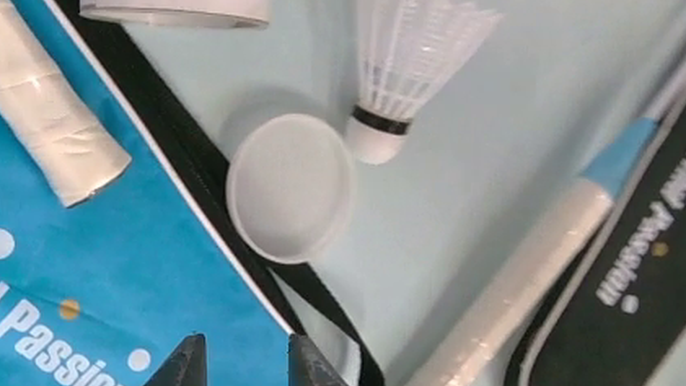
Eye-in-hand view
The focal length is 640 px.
Operator: To stop the white shuttlecock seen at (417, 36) from being pushed sideways into the white cap seen at (290, 176), which side of the white shuttlecock should a stopper go on, right or left, as the camera sees it?
A) left
B) right
Robot: A
Operator: In image coordinates where y increases downward, which object has the bigger y value: the white shuttlecock or the white cap seen at (290, 176)?
A) the white cap
B) the white shuttlecock
Robot: A
Operator: With a barrier placed midway between the white cap seen at (290, 176) and the white shuttlecock, which side of it in the image, right or left, would the arm reach to grab the white shuttlecock?
A) left
B) right
Robot: B
